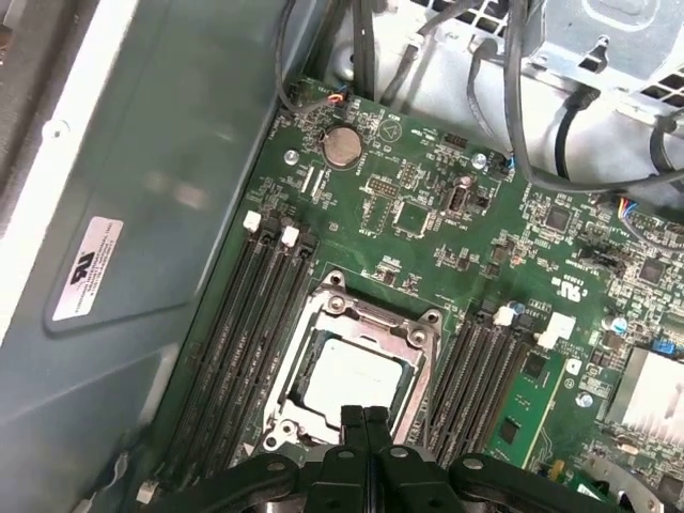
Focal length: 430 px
<question>The silvery cpu cover near (374, 325) — depth, in cm?</question>
<answer>22.1 cm</answer>
<question>Depth reading at point (393, 262), in cm?</question>
<answer>22.7 cm</answer>
<question>what depth is point (185, 18) at
(Unit: cm)</question>
<answer>11.8 cm</answer>
